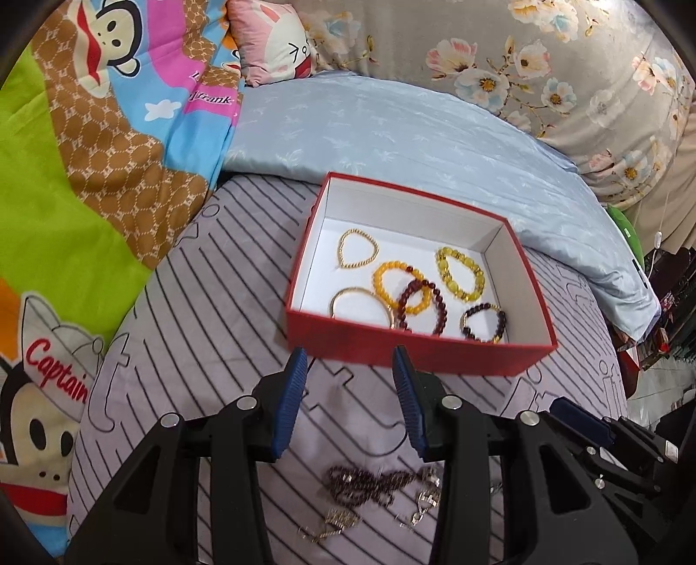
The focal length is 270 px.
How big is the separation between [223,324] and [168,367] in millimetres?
63

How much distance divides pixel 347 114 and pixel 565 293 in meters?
0.540

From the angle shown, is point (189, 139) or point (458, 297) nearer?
point (458, 297)

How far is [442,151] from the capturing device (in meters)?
0.464

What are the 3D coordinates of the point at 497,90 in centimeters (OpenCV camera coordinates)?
(59.4, -76.2, 73.4)

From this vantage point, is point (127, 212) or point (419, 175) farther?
point (419, 175)

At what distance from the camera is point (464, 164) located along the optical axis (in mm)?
448

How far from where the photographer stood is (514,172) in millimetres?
510

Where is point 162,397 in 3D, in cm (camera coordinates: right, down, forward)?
(-14.7, 9.1, 16.0)

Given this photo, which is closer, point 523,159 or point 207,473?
point 207,473

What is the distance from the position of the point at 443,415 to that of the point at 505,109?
1219mm

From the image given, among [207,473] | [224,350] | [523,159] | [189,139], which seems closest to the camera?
[207,473]

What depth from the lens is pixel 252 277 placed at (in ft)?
0.811

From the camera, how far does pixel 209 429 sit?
68mm

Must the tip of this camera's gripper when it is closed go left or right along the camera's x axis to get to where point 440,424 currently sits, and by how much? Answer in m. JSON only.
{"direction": "right", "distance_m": 0.029}

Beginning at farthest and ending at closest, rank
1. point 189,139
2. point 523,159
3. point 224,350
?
point 523,159
point 189,139
point 224,350

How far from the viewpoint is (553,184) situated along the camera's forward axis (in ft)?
1.940

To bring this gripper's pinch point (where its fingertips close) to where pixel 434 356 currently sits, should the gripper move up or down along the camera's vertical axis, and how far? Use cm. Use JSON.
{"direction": "down", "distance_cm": 2.1}

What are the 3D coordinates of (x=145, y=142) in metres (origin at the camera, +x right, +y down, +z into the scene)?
(-0.266, -0.184, 0.241)

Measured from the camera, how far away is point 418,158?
0.409m

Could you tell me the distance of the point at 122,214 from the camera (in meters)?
0.230

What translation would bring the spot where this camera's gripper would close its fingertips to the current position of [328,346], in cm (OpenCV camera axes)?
(-1.4, 1.2, 6.0)

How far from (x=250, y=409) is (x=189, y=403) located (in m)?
0.139

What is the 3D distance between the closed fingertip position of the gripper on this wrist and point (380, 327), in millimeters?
39

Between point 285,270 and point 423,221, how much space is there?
173mm

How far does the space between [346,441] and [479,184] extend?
433 mm

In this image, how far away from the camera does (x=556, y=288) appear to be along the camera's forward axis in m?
0.325
